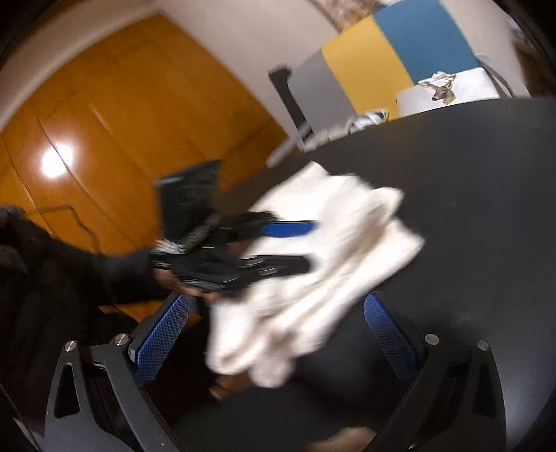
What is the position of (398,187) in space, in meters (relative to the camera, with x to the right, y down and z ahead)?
(0.227, -0.086, 0.340)

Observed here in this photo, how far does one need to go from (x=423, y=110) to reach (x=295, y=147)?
84.1 centimetres

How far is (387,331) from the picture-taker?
0.268 ft

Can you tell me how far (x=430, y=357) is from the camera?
0.173 ft

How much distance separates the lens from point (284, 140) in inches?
72.45

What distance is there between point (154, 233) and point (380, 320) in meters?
1.439

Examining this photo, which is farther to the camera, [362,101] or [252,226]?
[362,101]

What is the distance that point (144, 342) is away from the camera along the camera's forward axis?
0.068 m

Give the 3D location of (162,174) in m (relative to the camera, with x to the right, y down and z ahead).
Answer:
(-0.754, -0.407, 1.282)

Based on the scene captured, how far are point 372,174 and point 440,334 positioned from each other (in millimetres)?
368

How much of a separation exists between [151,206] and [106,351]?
4.638ft

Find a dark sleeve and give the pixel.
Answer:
(87, 275)

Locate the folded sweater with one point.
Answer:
(330,250)

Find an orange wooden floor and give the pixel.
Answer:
(122,122)

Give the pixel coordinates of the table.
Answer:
(469, 209)

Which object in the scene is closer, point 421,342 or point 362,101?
point 421,342

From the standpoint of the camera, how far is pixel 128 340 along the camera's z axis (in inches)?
2.65

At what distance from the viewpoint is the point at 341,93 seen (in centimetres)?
108.8

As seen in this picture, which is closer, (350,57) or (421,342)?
(421,342)

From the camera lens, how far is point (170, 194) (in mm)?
190

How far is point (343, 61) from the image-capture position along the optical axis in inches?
36.06
